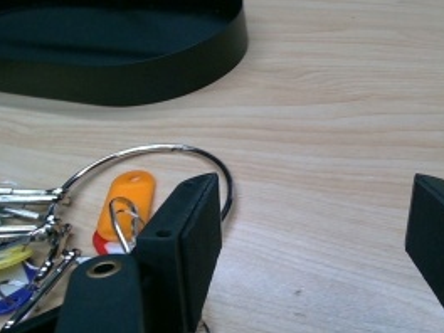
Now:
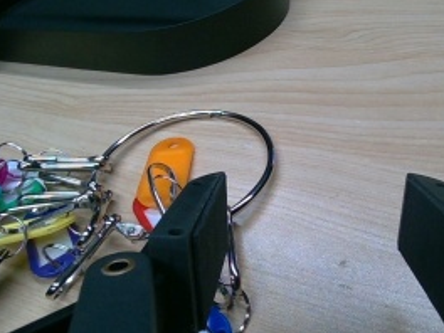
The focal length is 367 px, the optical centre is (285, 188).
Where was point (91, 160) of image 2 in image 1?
[49, 193]
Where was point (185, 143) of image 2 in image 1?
[146, 177]
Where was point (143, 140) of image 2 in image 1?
[104, 172]
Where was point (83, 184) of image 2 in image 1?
[40, 217]
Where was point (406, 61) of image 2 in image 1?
[354, 103]
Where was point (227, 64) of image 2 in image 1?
[188, 99]
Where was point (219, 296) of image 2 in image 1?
hidden
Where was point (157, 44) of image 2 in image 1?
[119, 78]
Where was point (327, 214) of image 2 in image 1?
[283, 246]
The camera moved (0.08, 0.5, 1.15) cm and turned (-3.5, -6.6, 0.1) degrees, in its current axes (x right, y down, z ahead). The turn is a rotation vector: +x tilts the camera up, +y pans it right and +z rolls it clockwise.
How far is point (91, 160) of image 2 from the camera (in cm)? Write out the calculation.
Same point in image 1: (49, 193)
Lens distortion: small
With the camera's turn undone = (49, 193) rotated by (3.5, 6.6, -0.1) degrees = (105, 171)
Disparity in x = 105 - 91 = 14 px
Pixels from centre = 105 - 285 = -180 px
Depth = (focal length * move right - pixels from centre * move ahead) / disparity = (367 * 0.08 - (-180) * 1.15) / 14 = (29.36 - (-207)) / 14 = 236.36 / 14 = 16.9 cm
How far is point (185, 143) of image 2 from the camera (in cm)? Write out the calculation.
Same point in image 1: (146, 177)
Lens distortion: small
With the camera's turn undone = (146, 177) rotated by (3.5, 6.6, -0.1) degrees = (192, 155)
Disparity in y = 155 - 143 = 12 px
Pixels from centre = 155 - 188 = -33 px
Depth = (focal length * move down - pixels from centre * move ahead) / disparity = (367 * 0.5 - (-33) * 1.15) / 12 = (183.5 - (-37.95)) / 12 = 221.45 / 12 = 18.5 cm
